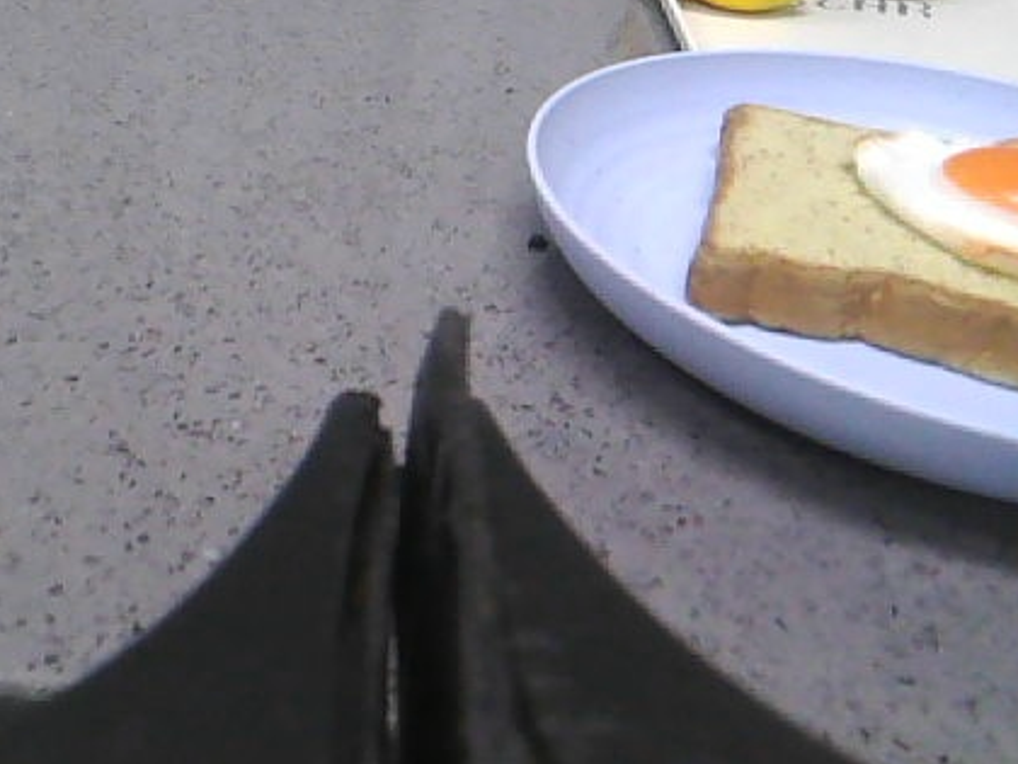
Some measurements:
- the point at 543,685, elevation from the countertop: 3.9 in.
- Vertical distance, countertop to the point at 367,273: 0.0 in.
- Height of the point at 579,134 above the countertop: 0.8 in.
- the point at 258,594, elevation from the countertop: 3.8 in.
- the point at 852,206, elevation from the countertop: 1.0 in.
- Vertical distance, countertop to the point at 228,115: 0.0 in.
